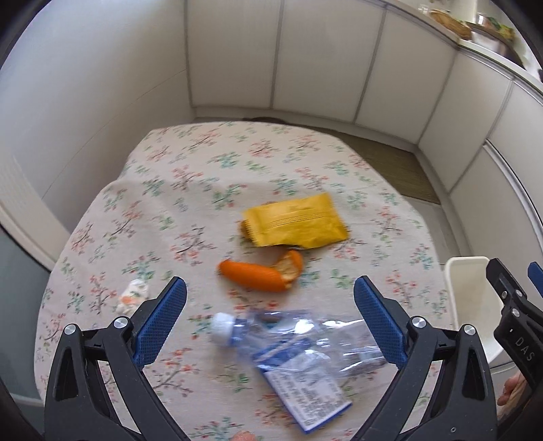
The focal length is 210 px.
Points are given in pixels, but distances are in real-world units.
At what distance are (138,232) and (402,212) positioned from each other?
0.42m

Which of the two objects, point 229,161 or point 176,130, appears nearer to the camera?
point 229,161

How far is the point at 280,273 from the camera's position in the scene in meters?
0.23

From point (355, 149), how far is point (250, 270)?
0.87 m

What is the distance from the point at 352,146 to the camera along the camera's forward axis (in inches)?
35.16

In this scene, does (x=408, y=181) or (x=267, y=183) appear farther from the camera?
(x=408, y=181)

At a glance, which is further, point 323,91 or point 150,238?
point 323,91

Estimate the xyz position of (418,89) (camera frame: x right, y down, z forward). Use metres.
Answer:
(0.682, -0.615, 0.635)

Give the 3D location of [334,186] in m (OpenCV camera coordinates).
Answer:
(0.099, -0.056, 0.318)

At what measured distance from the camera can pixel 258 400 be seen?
15.2cm

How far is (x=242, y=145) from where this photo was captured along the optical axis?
1.190 feet

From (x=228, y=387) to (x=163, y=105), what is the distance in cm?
86.0

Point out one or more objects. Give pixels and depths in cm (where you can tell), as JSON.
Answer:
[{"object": "floral-cloth counter", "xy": [203, 176], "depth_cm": 30.1}, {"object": "crushed clear plastic bottle", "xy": [299, 343]}]

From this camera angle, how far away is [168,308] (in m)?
0.08

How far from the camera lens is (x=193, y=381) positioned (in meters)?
0.16

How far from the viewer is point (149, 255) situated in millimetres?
232

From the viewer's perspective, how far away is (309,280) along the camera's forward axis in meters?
0.24

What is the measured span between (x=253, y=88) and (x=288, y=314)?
0.91m
